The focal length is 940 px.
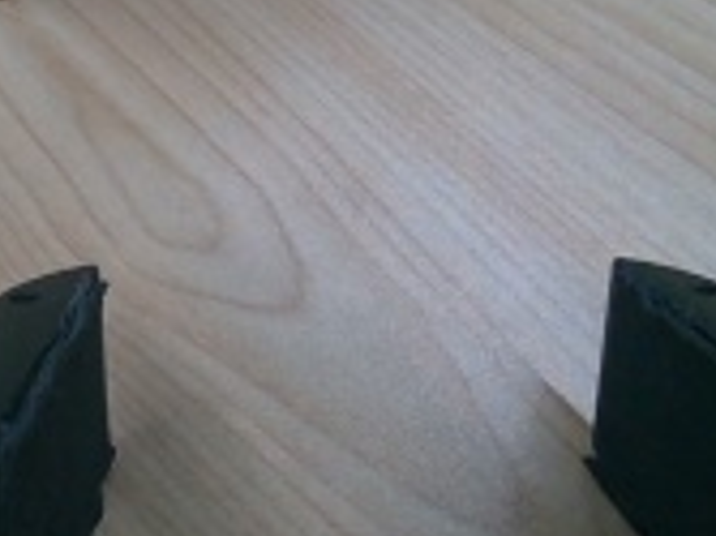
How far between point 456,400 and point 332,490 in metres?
0.018

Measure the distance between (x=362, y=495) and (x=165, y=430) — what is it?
0.93 inches

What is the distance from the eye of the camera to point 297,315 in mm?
115

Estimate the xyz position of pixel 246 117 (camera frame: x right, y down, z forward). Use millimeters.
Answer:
(-16, -21, 131)

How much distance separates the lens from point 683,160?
0.132 metres

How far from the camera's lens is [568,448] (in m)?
0.109

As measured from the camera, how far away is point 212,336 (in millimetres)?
113

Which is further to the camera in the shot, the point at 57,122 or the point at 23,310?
the point at 57,122

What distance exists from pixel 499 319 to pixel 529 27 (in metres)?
0.051

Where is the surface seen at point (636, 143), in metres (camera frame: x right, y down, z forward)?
(0.038, -0.017, 0.133)

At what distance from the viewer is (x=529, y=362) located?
115 mm

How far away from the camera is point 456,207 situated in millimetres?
126

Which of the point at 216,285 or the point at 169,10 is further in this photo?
the point at 169,10

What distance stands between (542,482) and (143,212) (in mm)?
60

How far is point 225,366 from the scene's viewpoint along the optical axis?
111mm

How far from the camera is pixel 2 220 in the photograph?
0.120m

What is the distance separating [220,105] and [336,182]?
0.021m

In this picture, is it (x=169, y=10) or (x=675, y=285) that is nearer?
(x=675, y=285)

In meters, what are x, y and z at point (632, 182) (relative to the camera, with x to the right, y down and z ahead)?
(0.037, -0.012, 0.130)

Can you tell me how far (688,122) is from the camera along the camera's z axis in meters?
0.136

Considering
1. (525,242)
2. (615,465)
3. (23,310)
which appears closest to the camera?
(23,310)

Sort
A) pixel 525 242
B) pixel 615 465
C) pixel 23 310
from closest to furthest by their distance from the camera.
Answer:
pixel 23 310 < pixel 615 465 < pixel 525 242
